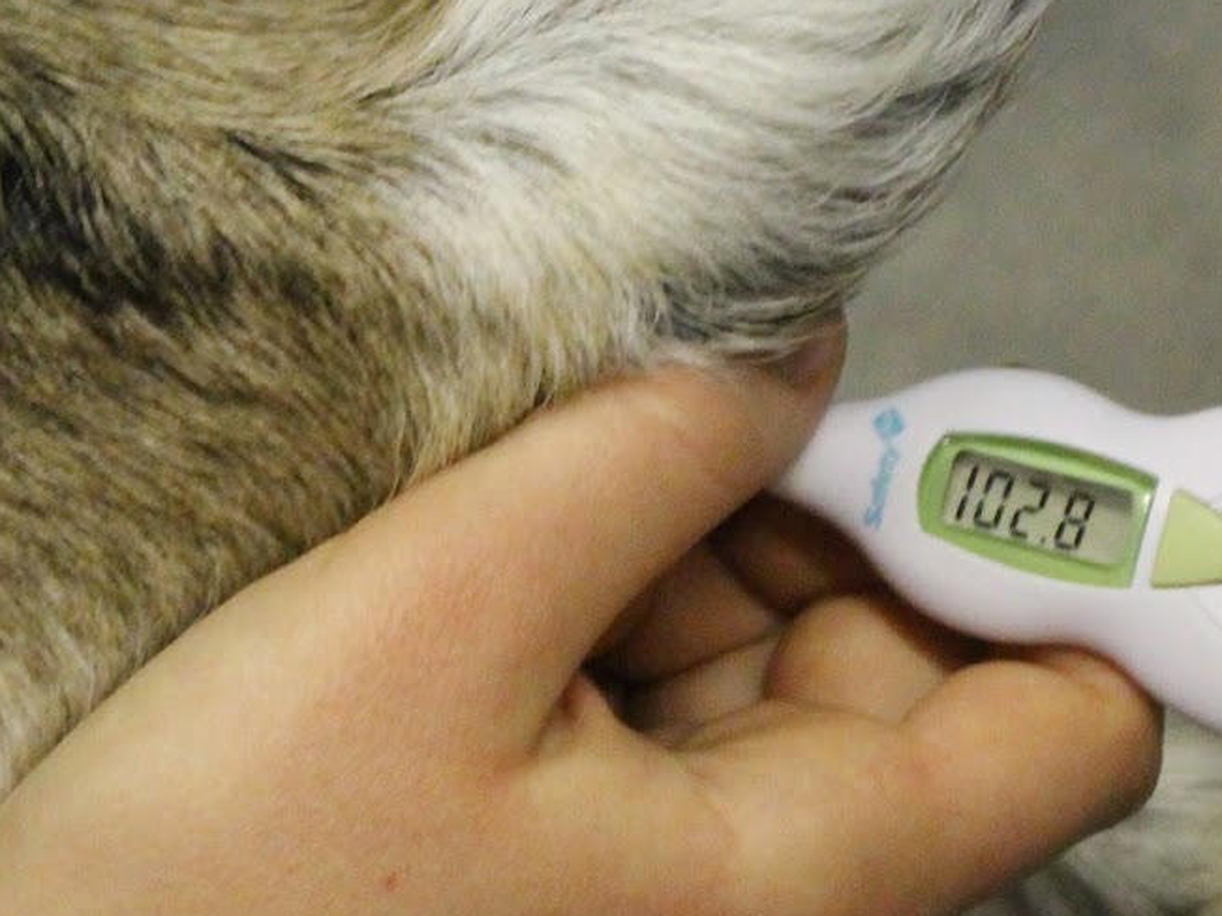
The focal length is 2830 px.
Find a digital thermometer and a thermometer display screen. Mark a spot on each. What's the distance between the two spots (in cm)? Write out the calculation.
Digital thermometer: at (1219, 554), depth ≈ 28.4 cm
Thermometer display screen: at (1042, 509), depth ≈ 29.1 cm
Difference in the image plane ≈ 1.7 cm
Depth difference = 29.1 - 28.4 = 0.7 cm
Straight-line distance = √(difference in the image plane² + depth difference²) = √(1.7² + 0.7²) = 1.8 cm
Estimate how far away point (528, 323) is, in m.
0.275
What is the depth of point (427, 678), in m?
0.266
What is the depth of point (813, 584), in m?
0.321
